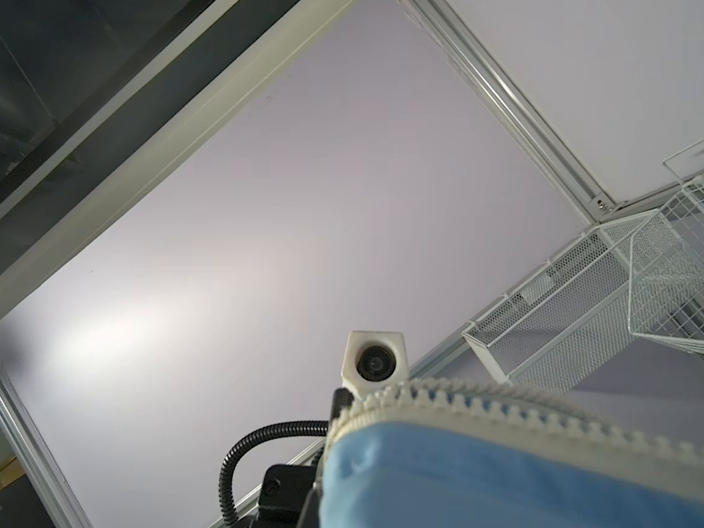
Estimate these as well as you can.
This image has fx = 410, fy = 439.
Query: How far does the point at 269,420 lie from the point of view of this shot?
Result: Roughly 70.1 centimeters.
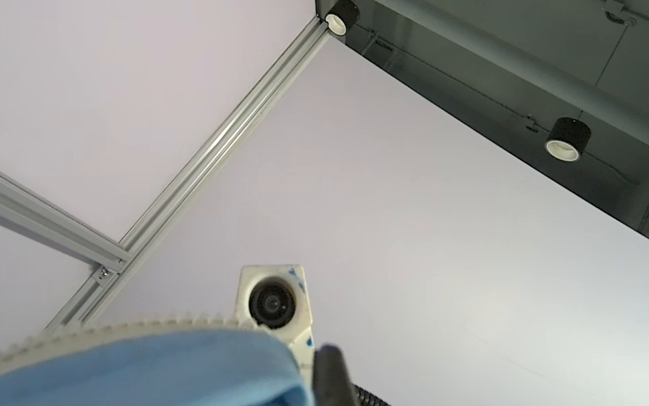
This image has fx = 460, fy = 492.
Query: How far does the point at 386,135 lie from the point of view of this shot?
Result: Roughly 82.5 centimeters.
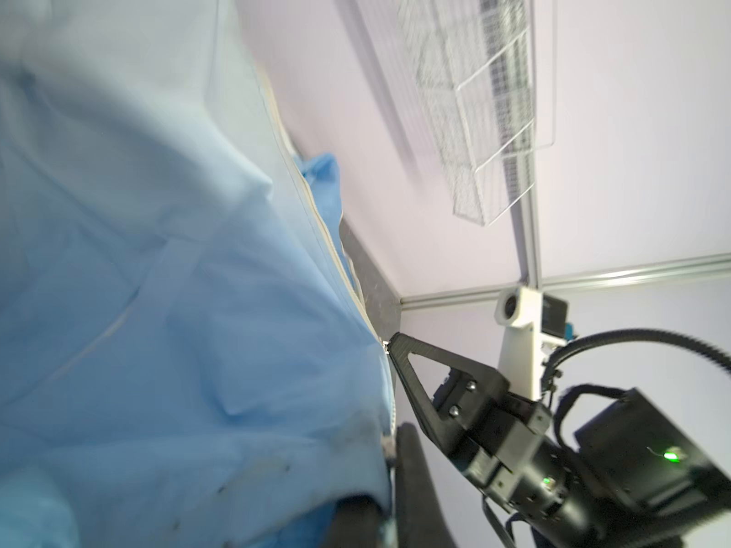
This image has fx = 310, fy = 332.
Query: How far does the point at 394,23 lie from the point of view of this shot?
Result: Roughly 44.5 centimeters.
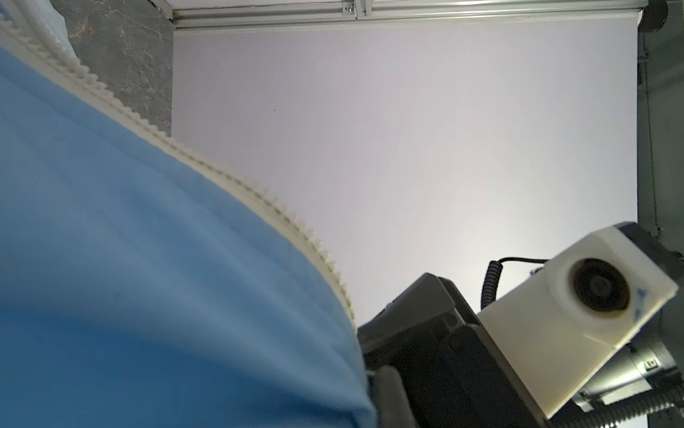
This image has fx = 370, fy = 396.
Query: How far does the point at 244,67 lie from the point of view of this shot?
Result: Roughly 76.5 centimeters.
